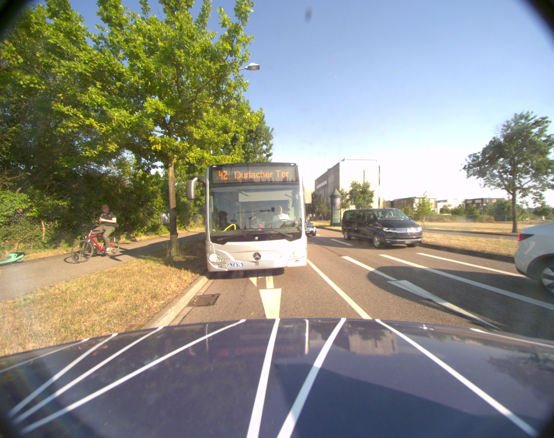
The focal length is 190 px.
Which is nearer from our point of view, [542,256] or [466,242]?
[542,256]

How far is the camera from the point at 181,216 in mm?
18696

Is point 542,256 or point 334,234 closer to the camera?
point 542,256

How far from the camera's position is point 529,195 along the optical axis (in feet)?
63.6

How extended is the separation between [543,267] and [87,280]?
9.70 meters

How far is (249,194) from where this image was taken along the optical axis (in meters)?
4.75

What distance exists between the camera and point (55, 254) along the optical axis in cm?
746

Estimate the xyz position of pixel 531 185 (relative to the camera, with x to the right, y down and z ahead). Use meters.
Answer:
(23.28, -3.26, 17.89)

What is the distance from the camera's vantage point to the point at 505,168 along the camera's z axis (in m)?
19.9

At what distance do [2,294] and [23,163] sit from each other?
5.75m

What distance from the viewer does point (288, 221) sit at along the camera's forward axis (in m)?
6.22

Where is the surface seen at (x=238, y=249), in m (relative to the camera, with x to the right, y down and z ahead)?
(-0.89, 0.65, 4.43)

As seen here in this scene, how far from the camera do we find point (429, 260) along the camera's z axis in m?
7.02

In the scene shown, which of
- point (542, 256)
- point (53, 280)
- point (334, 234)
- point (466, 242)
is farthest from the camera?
point (334, 234)

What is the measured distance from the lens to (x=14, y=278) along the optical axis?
4926 millimetres

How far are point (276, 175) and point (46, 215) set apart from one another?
8893mm

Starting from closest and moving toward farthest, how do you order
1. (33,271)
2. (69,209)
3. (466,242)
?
(33,271) → (69,209) → (466,242)

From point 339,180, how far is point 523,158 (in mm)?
62256

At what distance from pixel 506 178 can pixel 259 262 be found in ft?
88.0

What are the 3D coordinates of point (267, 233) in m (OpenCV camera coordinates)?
(-0.25, 0.29, 4.55)

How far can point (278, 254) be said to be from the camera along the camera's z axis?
454 centimetres

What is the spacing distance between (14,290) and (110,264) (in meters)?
2.35

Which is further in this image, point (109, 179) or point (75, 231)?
point (109, 179)
